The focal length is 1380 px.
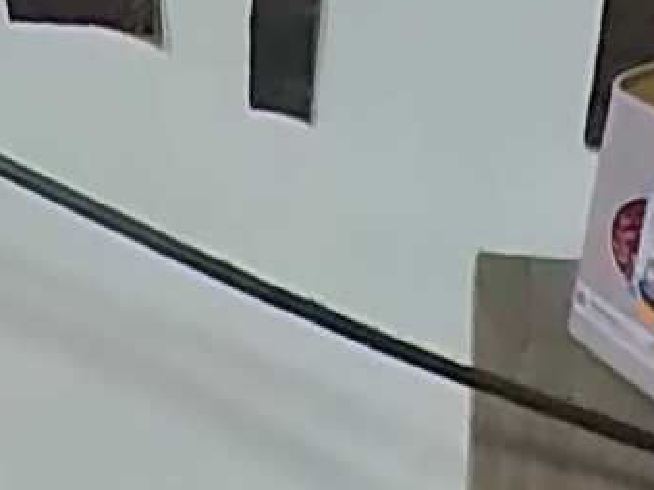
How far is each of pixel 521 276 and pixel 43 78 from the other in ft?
0.683

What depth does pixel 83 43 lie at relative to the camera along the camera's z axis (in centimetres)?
51.7

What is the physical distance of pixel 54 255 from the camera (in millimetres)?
567

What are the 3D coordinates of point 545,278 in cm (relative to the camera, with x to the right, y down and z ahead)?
(8.7, 1.4, 56.6)

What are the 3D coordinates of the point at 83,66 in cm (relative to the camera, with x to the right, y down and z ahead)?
(-9.4, -6.9, 52.9)

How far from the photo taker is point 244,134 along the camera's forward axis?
21.73 inches

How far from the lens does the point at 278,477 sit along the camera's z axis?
0.687 meters

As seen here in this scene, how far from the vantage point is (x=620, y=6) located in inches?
20.62

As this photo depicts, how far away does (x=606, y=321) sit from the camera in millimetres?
520

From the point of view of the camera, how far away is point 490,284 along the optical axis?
1.873ft

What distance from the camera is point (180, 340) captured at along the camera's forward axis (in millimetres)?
604

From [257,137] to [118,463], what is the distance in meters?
0.218

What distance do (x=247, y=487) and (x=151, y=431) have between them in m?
0.064

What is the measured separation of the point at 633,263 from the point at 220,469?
10.56 inches

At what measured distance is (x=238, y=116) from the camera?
54.5 centimetres

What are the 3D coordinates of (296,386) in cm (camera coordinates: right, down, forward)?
(-1.4, 6.5, 62.9)

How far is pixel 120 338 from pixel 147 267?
0.197ft

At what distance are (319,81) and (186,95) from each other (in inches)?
2.05
